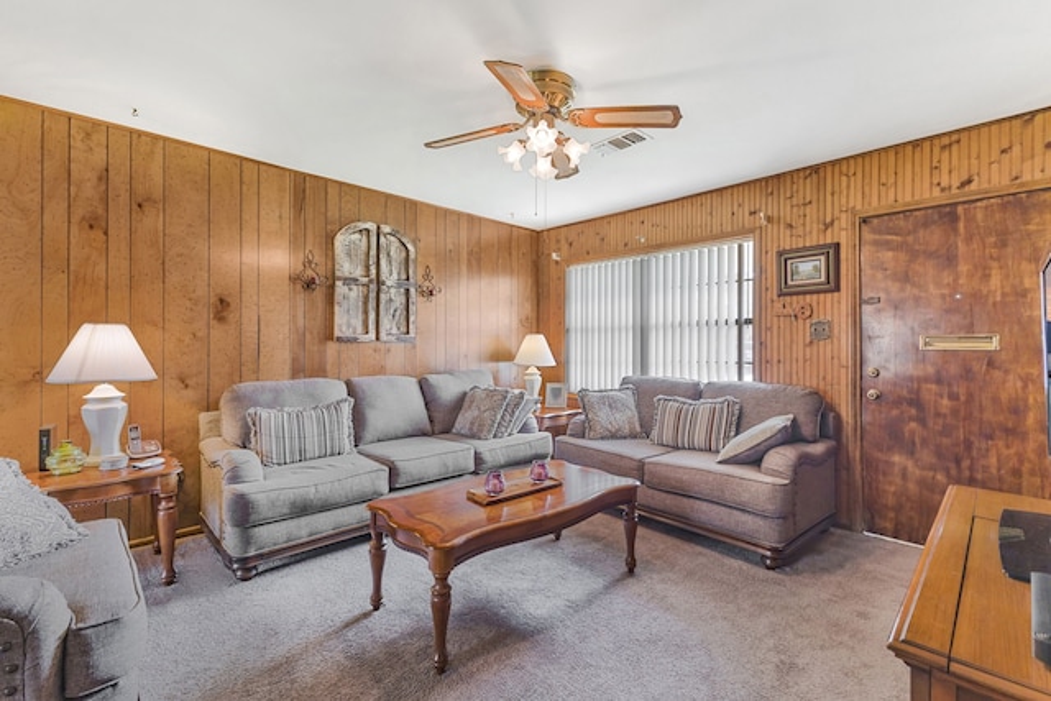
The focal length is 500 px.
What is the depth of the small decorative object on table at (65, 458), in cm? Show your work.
Endpoints: (46, 458), (85, 458)
Real span ≈ 20.1 cm
Apparent span = 85 - 46 = 39 px
Distance from the camera = focal length * real span / apparent span = 500 * 20.1 / 39 = 257.7 cm
